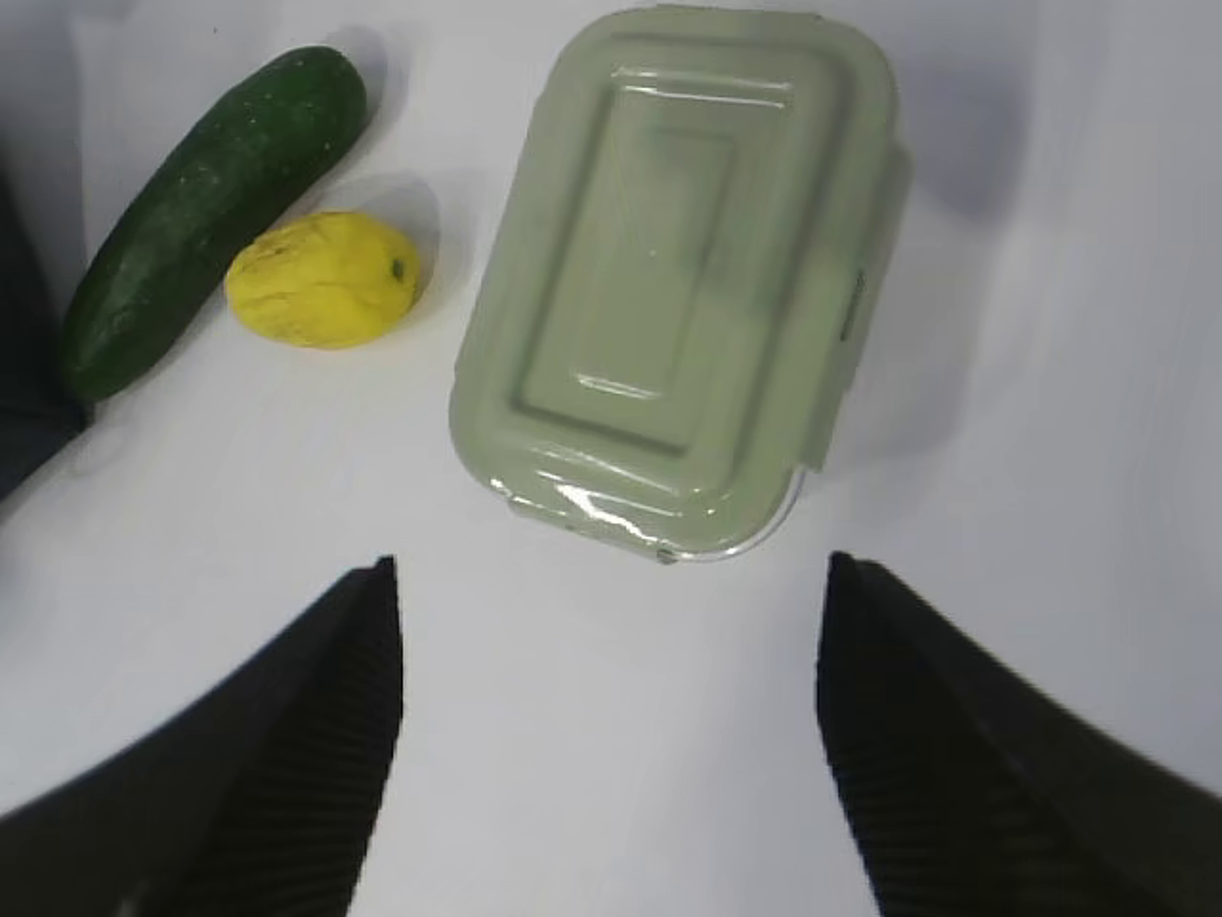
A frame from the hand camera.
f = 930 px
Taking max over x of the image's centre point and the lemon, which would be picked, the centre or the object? The centre.
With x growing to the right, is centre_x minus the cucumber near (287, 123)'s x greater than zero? Yes.
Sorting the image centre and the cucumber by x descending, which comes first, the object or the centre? The centre.
